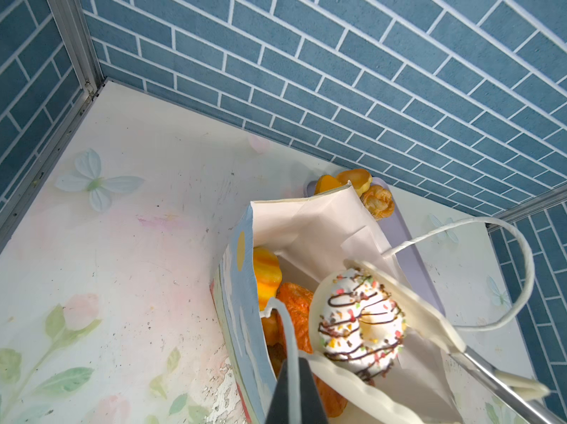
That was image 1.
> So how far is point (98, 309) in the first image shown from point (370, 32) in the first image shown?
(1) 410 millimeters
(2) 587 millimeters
2
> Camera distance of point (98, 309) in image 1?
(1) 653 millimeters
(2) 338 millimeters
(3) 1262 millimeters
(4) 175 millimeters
2
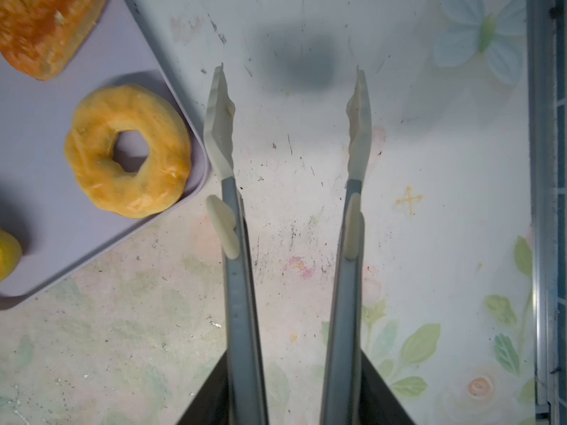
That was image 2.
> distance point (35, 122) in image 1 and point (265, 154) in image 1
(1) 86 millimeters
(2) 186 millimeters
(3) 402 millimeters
3
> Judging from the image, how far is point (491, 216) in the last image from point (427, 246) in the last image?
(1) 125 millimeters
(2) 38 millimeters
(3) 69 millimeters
3
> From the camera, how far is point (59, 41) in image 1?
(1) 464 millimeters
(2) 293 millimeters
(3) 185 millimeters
1
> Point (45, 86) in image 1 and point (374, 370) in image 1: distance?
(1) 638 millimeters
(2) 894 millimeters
1
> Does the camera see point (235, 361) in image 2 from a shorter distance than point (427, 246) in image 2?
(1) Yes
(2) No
1
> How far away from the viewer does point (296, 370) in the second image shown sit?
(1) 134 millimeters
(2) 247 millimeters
2
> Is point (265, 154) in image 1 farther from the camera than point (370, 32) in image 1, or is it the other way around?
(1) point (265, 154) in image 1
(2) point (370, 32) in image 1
1
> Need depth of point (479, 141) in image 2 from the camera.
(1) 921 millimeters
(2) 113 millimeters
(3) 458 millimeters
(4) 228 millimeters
4
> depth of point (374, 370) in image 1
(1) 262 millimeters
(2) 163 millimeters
2
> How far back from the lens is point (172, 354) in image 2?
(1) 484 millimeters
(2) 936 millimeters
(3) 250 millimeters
3
